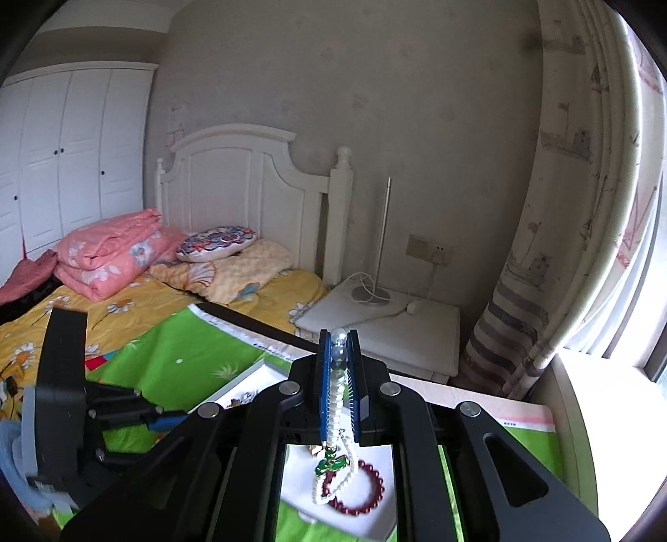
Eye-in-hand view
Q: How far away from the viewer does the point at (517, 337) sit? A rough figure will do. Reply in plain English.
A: Seen from the camera, the point at (517, 337) lies at a depth of 57 centimeters.
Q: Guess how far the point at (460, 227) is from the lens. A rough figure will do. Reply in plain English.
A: The estimated depth of the point at (460, 227) from the camera is 88 centimeters.
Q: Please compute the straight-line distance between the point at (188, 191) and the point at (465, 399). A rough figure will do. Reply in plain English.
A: As the crow flies, the point at (188, 191) to the point at (465, 399) is 172 centimeters.
